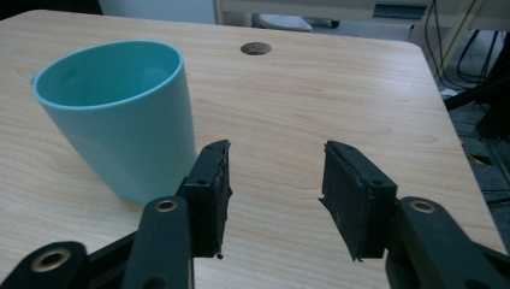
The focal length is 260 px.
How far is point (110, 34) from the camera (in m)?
0.47
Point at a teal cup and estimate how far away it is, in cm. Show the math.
Location: (111, 90)
Edge pixels: (103, 45), (128, 199)
Span in pixels = √((128 - 103)² + (199 - 45)²) = 156 px
Physical span ≈ 11.4 cm
Depth = focal length · physical span / span in pixels = 260 · 11.4 / 156 = 19.0 cm
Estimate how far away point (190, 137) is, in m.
0.19
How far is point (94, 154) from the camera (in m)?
0.16
